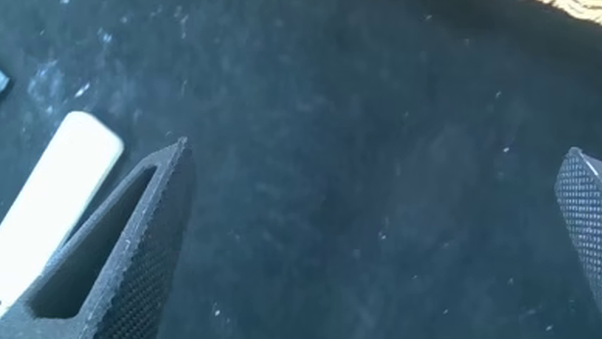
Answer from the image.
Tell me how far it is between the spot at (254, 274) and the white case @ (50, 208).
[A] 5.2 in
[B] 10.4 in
[A] 5.2 in
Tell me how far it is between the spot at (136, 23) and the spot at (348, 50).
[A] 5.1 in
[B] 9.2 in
[A] 5.1 in
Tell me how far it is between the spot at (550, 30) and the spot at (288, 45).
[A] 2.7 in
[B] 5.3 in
[B] 5.3 in
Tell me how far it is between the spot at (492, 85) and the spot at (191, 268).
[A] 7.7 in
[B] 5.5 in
[A] 7.7 in
